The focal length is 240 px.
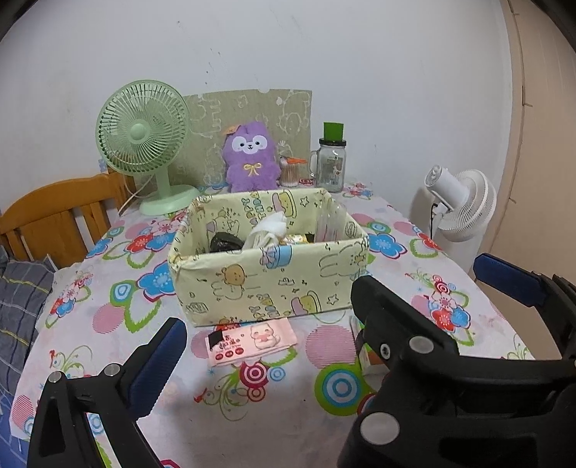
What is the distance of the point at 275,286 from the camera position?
0.222 meters

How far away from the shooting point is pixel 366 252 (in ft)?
0.745

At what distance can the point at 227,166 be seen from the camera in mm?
591

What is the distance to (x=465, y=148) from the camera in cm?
77.0

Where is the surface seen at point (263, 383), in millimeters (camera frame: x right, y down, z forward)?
(-22, 137, 186)

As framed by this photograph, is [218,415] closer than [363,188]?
Yes

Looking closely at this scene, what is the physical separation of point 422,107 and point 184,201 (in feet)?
2.774

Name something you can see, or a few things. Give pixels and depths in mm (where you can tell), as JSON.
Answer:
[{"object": "purple plush", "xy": [248, 157], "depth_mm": 563}, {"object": "green desk fan", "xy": [144, 145], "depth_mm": 396}, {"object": "pale yellow cartoon-print box", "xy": [265, 287], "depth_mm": 221}, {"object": "pink tissue pack", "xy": [252, 341], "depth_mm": 218}, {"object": "cotton-swab tub", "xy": [292, 169], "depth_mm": 631}, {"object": "wooden headboard", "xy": [57, 214]}]

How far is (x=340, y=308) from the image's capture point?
26.8 cm

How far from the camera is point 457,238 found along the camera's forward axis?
674 millimetres

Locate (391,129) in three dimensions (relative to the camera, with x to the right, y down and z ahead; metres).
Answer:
(0.353, -0.364, 0.701)

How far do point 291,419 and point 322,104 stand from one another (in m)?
0.733

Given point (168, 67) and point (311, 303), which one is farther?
point (168, 67)

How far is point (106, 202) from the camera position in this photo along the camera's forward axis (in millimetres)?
614

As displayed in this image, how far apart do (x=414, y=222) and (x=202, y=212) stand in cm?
88.2

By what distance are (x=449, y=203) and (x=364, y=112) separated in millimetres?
418

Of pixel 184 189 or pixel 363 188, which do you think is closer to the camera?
pixel 184 189

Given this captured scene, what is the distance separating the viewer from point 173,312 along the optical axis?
258 mm
